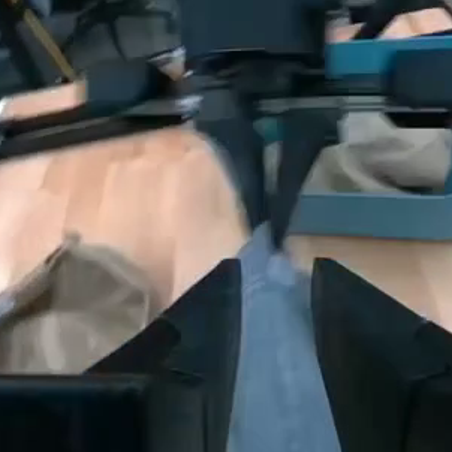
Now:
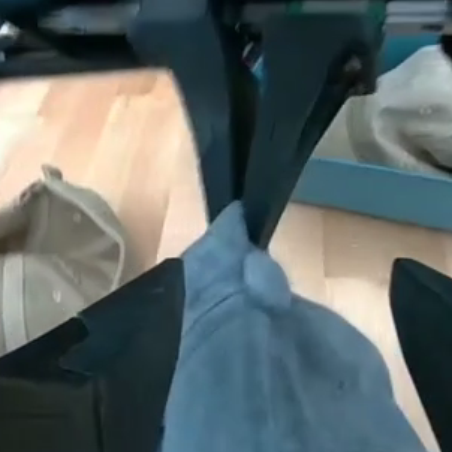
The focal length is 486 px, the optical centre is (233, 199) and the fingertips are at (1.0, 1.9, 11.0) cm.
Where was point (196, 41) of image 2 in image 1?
[233, 126]
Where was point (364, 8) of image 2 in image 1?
[334, 103]
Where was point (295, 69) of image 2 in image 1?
[295, 140]
